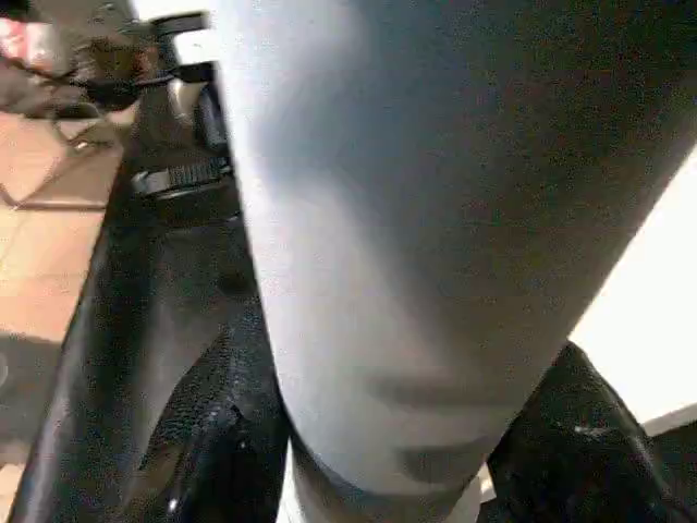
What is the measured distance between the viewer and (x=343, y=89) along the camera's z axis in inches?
1.49

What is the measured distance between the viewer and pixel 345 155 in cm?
4.1

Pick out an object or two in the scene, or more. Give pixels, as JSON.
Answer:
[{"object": "tube", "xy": [414, 219]}]

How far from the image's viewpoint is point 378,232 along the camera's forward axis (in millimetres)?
46

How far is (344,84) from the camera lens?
1.48 inches

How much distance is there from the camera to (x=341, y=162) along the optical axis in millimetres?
42

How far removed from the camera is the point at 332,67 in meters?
0.04

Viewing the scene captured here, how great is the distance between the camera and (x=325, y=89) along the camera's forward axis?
0.04 meters

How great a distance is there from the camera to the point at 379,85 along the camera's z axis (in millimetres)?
37
